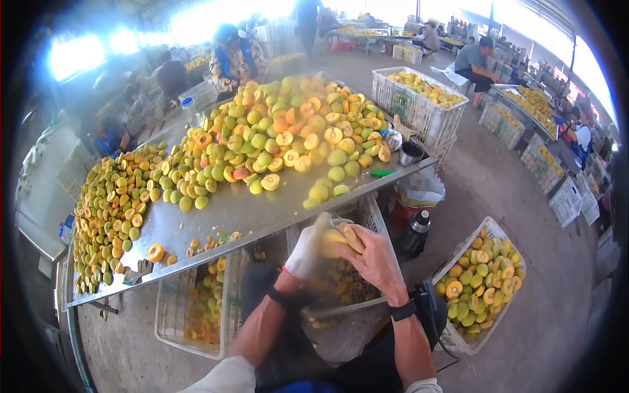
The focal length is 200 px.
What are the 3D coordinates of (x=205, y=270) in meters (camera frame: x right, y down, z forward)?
(-0.597, 0.379, 0.872)

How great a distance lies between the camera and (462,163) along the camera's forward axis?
1490 millimetres

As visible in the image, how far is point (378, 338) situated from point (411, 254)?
1.463 feet

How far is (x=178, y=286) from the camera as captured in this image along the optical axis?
71.4 cm

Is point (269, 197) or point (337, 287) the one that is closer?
point (269, 197)

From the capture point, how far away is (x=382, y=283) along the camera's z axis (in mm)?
316

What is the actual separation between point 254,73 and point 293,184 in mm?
1240

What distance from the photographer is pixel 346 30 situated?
4.026 metres

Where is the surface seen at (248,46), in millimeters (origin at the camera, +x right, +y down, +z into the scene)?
(-575, -1201, 1188)

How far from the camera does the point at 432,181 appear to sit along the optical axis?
87.0cm

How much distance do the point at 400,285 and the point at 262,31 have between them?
383.6 centimetres

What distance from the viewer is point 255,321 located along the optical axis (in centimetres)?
33.1

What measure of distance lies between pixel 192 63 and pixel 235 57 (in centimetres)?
293.8

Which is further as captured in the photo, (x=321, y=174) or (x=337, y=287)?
(x=337, y=287)

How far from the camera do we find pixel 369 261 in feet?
1.102

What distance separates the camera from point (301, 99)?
0.764 meters

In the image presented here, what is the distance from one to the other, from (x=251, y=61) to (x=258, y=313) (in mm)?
1685

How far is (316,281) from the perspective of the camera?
839 mm

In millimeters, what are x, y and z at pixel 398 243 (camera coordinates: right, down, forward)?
(369, 216, 885)

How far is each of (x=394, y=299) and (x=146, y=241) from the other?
89.9 centimetres
